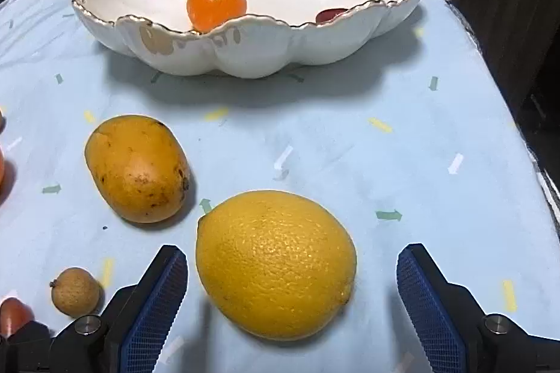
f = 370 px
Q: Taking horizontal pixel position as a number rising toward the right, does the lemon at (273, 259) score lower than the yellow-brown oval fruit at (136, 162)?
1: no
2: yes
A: 1
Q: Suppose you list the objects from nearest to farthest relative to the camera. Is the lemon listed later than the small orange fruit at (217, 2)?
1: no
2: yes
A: 1
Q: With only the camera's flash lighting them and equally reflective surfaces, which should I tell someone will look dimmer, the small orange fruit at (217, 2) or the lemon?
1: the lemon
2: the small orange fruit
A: 2
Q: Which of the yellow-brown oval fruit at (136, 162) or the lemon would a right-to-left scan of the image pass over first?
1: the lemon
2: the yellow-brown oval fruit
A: 1
